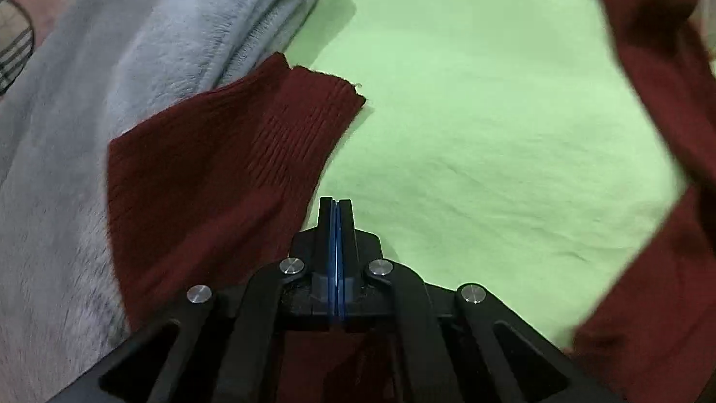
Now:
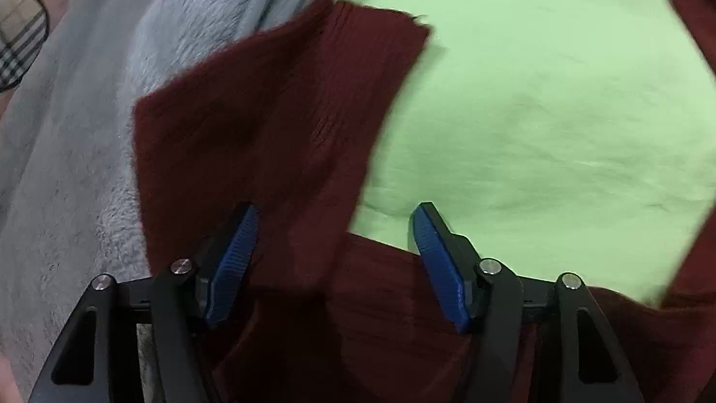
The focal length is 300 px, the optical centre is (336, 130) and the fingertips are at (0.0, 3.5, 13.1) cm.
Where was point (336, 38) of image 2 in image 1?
[284, 95]
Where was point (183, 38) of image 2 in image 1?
[154, 88]
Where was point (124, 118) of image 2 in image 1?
[101, 151]
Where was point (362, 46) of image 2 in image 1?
[304, 104]
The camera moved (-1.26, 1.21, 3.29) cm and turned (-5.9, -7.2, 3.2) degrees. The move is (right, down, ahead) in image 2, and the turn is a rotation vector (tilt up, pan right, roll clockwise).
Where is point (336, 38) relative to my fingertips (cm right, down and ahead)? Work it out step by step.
Match in image 1: (284, 95)
Lens distortion: too large to triangulate
Estimated depth ≈ 16.6 cm
Right of the camera ≈ 0.0 cm
Down from the camera ≈ -5.3 cm
Offset = (right, down, depth) - fingertips = (0.0, -5.3, 16.6) - (0.0, 3.5, 13.1) = (0.0, -8.8, 3.5) cm
Is that point where the fingertips would close? no
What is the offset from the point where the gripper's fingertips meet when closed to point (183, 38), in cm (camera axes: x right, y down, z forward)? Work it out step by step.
Match in image 1: (154, 88)
Lens distortion: too large to triangulate
Estimated depth ≈ 15.4 cm
Right of the camera ≈ -9.0 cm
Down from the camera ≈ -5.5 cm
Offset = (right, down, depth) - fingertips = (-9.0, -5.5, 15.4) - (0.0, 3.5, 13.1) = (-9.0, -9.0, 2.3) cm
Is that point where the fingertips would close? no
